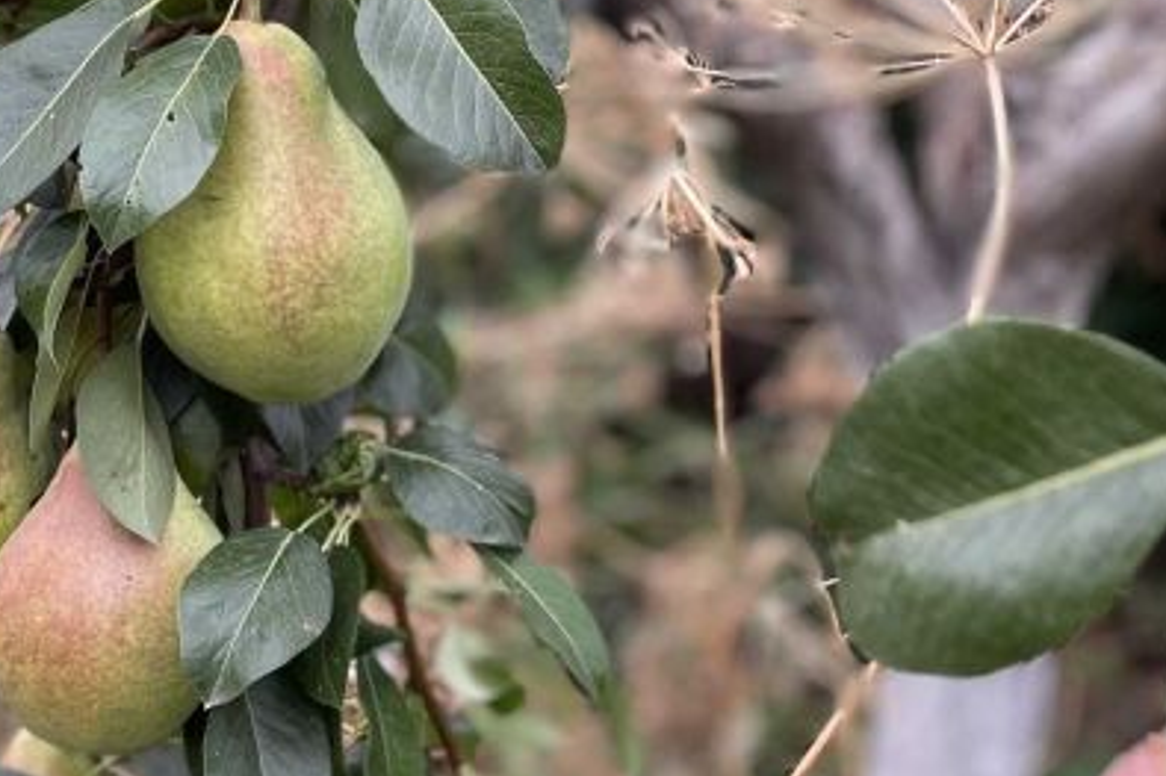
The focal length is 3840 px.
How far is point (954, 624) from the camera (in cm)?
67.4
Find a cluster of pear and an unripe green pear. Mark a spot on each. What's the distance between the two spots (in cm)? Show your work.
Cluster of pear: at (60, 553), depth ~ 84.0 cm
Unripe green pear: at (281, 237), depth ~ 81.9 cm
Gap across the image ~ 8.6 cm
Depth gap = 84.0 - 81.9 = 2.1 cm
Straight-line distance = sqrt(gap across the image**2 + depth gap**2) = sqrt(8.6**2 + 2.1**2) = 8.9 cm
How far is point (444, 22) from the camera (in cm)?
83.0
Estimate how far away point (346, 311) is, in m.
0.83
